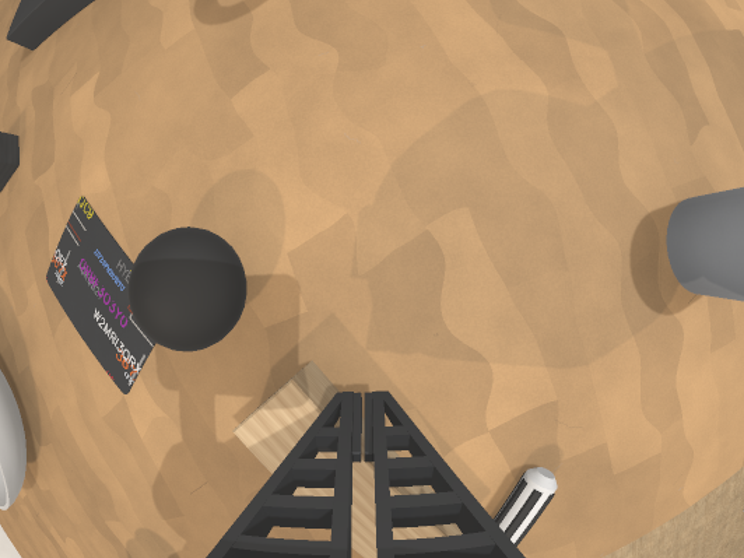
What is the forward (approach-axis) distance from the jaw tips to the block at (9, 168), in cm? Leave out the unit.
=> 7.8
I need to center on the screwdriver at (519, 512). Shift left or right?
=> right
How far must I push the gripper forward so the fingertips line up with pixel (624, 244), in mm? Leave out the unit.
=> 22
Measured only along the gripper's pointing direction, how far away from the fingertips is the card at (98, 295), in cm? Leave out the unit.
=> 4.1
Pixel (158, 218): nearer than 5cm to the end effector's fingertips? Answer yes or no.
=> no
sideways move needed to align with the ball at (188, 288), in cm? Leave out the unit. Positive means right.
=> -4.6
